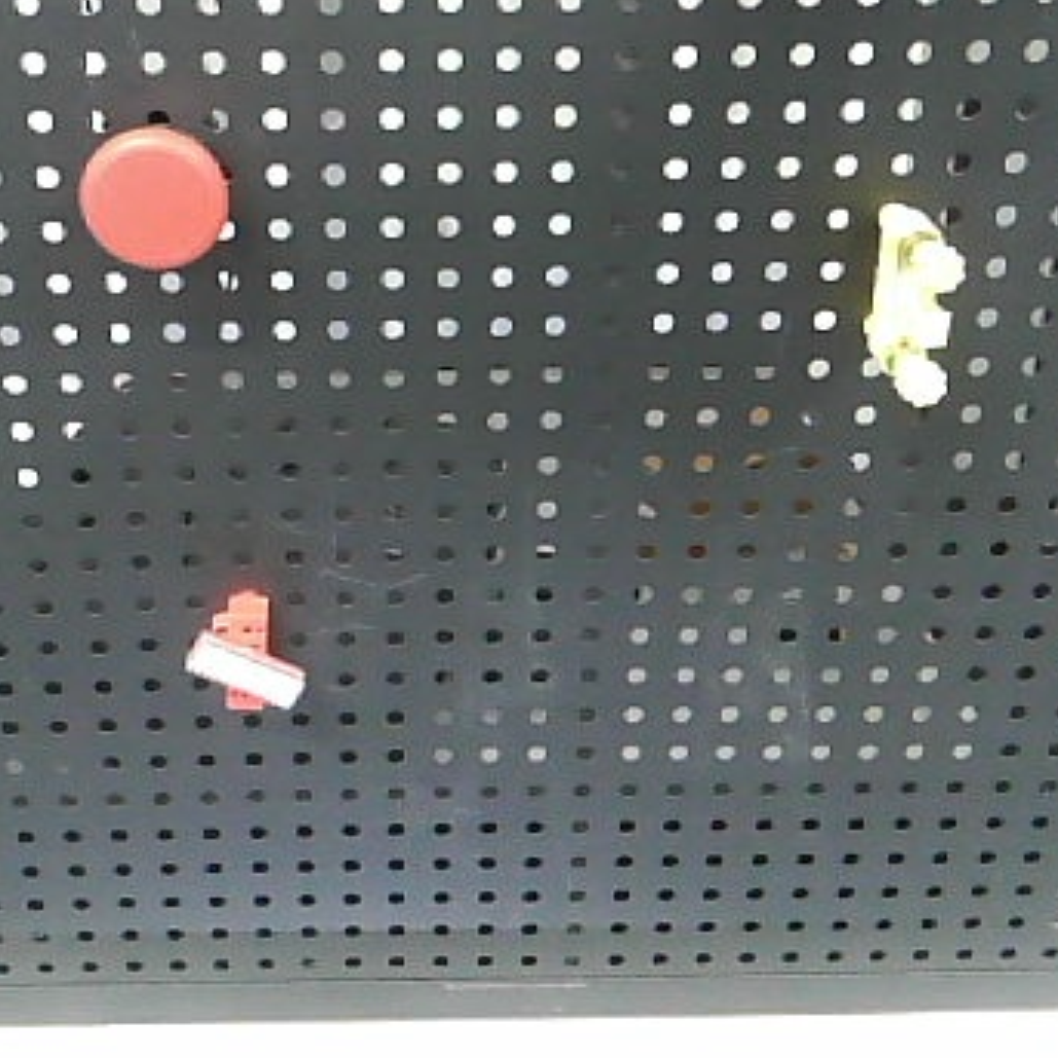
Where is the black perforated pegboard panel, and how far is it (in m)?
(106, 347), 0.439 m
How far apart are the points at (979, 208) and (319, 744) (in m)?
0.267
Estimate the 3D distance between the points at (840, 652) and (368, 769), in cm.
16.1
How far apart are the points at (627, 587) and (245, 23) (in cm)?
21.0
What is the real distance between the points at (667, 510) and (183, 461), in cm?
14.9
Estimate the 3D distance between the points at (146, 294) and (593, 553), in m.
0.160
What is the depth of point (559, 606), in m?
0.484
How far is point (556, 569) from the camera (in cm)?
47.9
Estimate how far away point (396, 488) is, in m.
0.467
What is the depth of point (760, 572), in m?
0.478
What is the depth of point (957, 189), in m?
0.429
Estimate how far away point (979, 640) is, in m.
0.497
